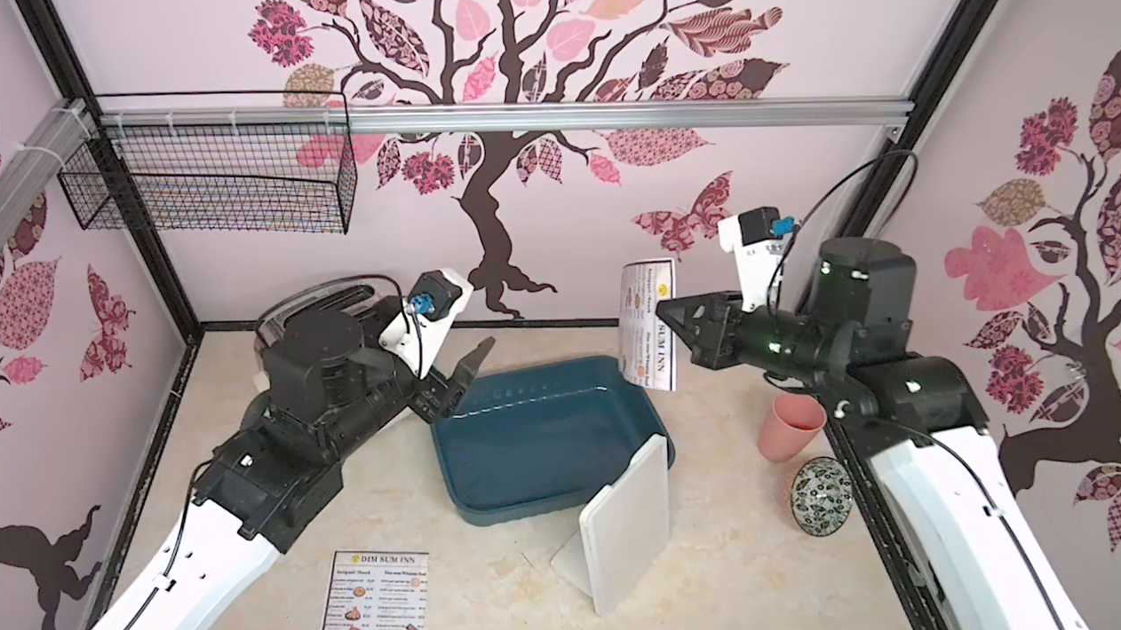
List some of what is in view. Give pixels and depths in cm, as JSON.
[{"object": "white acrylic menu holder", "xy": [631, 515], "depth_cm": 89.1}, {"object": "black wire basket", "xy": [289, 177], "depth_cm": 81.7}]
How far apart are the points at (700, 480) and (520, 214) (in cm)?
53.4
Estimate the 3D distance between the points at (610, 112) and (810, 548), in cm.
70.7
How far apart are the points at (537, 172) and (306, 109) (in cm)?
36.9
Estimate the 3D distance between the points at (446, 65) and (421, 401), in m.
0.56
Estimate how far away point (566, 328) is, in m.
1.25
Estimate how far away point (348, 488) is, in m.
1.03
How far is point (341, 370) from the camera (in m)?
0.46
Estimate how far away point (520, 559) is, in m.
0.94
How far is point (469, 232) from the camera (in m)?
1.13
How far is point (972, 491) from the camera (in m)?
0.44
